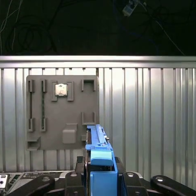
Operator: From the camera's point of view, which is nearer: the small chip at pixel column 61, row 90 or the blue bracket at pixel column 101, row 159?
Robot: blue bracket
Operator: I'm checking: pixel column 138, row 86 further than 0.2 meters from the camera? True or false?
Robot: True
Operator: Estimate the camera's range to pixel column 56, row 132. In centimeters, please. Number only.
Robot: 46.2
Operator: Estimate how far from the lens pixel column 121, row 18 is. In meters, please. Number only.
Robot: 1.320
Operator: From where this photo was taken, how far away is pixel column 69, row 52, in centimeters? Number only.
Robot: 128.9
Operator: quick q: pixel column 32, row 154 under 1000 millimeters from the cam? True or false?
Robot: True
